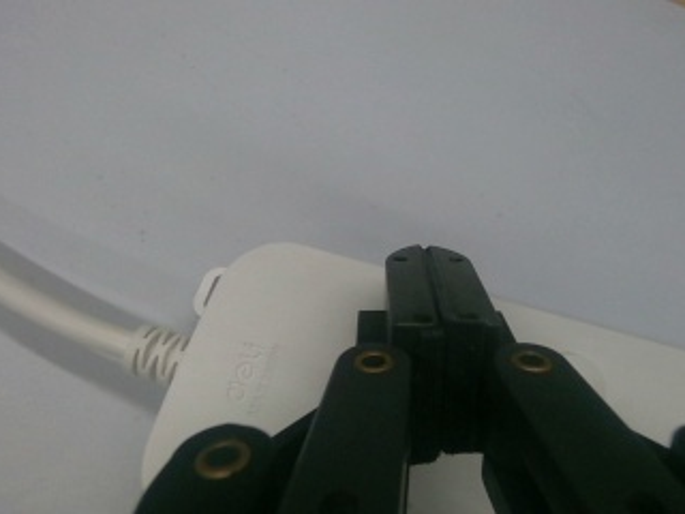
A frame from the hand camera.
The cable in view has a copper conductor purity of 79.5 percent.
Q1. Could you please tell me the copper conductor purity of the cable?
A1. The cable's copper conductor purity is 79.5 percent.

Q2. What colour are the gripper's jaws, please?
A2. Black

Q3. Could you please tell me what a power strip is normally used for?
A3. It is normally used to supply electricity to several devices from one outlet.

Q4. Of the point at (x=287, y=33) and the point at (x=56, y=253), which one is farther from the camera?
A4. point at (x=287, y=33)

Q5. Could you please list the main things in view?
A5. Power strip, cable, gripper, pale surface

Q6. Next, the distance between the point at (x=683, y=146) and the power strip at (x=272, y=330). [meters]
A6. 0.190

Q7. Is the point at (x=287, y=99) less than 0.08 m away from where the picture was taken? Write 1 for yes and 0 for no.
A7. 0

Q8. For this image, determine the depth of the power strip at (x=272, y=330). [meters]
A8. 0.115

